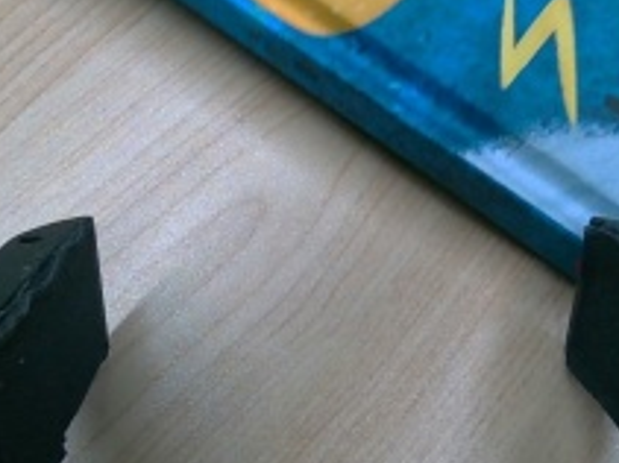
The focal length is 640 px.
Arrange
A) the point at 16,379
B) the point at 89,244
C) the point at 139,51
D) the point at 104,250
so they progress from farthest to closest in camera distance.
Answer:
the point at 139,51, the point at 104,250, the point at 89,244, the point at 16,379

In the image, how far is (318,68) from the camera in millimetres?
120

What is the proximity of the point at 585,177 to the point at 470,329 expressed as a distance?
0.03 meters

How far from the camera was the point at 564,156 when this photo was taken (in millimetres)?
103

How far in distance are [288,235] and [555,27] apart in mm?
58

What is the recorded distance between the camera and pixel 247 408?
0.10m

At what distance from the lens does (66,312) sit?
0.08 meters

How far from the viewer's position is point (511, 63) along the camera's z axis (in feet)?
0.36

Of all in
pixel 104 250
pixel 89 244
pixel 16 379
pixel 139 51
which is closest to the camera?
pixel 16 379

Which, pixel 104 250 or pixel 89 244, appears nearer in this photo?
pixel 89 244

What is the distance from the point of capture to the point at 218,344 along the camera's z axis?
101 mm

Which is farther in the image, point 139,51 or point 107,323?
point 139,51

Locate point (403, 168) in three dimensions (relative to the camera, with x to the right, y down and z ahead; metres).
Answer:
(0.017, -0.011, 0.118)

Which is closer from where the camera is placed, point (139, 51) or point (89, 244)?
point (89, 244)

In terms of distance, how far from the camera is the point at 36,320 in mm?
70

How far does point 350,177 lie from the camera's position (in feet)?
0.38

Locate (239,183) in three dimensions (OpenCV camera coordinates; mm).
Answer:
(-13, -9, 115)

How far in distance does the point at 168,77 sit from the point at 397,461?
0.08 m

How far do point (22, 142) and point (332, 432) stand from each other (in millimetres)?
78

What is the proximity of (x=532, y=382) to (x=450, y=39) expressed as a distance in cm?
5.9

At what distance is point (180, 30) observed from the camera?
0.13 meters

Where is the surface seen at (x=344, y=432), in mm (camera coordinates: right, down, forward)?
(5, 30, 95)

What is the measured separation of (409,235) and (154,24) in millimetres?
69
